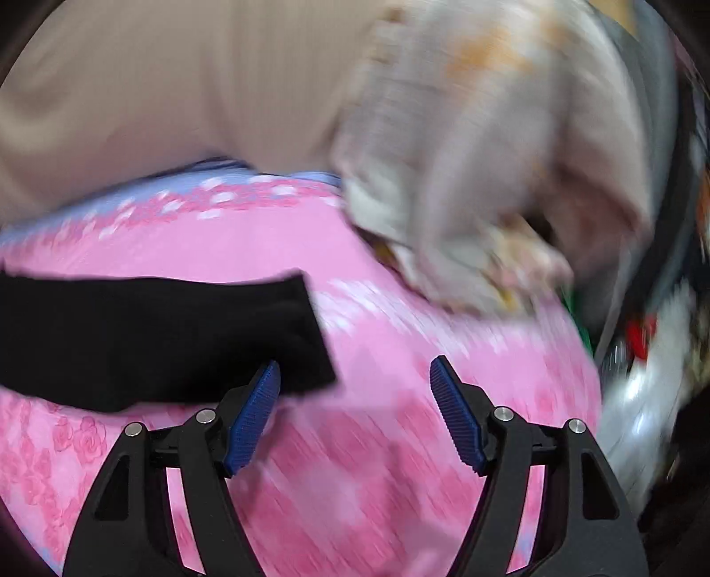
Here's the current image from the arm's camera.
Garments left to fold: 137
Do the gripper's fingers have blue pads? Yes, both of the gripper's fingers have blue pads.
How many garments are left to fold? 137 garments
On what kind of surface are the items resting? They are resting on a pink fabric surface with a floral pattern.
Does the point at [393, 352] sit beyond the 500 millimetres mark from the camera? No
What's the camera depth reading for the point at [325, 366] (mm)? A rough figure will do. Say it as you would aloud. One hundred ninety-one millimetres
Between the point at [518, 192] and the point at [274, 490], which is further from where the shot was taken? The point at [518, 192]
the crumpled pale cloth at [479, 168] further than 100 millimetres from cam Yes
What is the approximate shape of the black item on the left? The black item is roughly a long rectangular strip.
